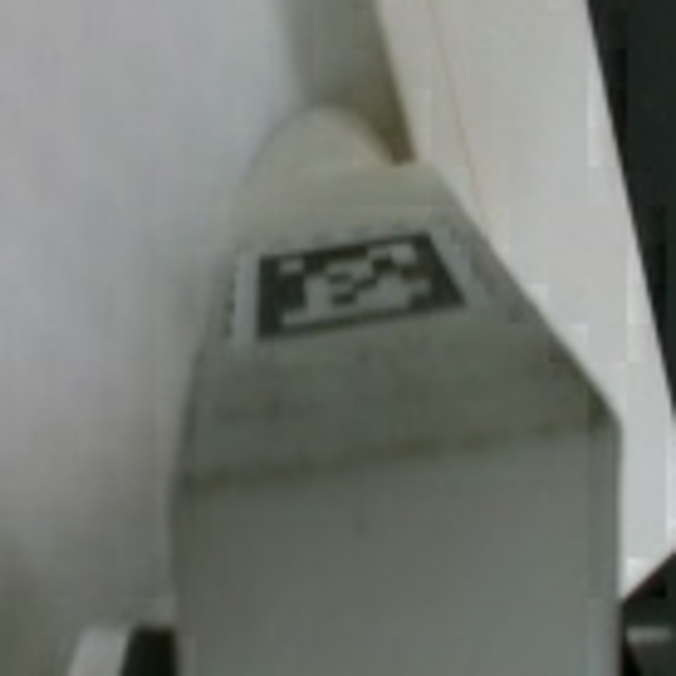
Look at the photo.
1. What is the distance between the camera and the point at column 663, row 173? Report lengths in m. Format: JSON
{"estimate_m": 0.149}
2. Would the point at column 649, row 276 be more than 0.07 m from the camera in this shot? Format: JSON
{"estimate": true}
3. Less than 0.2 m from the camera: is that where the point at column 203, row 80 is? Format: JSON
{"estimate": true}
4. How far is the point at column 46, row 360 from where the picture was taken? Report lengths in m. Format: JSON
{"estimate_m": 0.145}
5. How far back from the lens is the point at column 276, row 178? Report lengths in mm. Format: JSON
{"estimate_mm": 127}
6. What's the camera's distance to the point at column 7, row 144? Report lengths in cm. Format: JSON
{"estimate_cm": 13.6}
